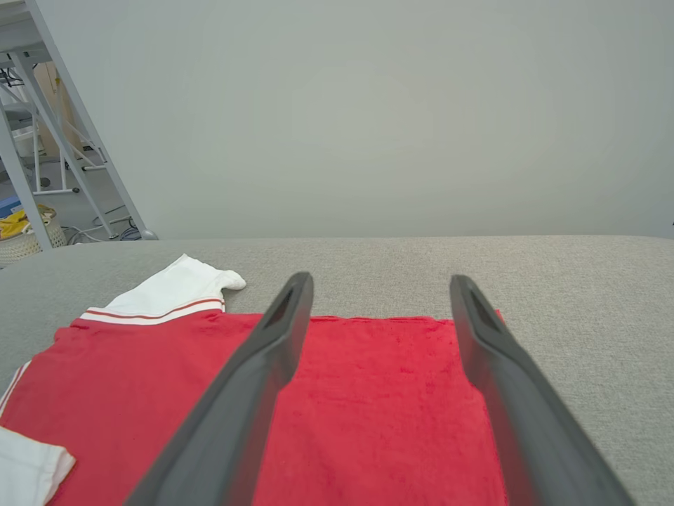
The photo places the spot at 320,100 at a depth of 59.4 centimetres.
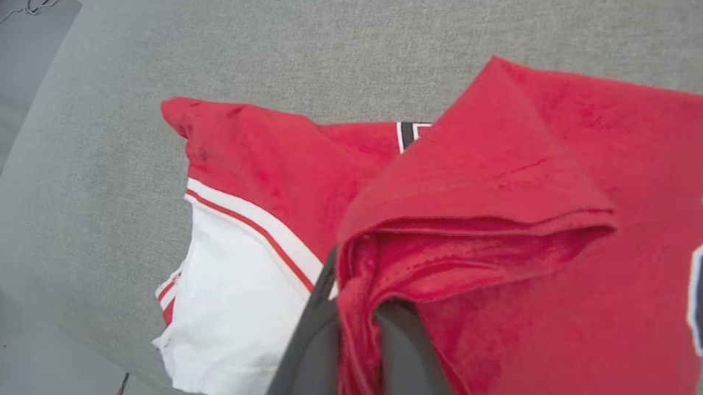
The photo places the spot at 555,301 at a depth of 14.1 centimetres.
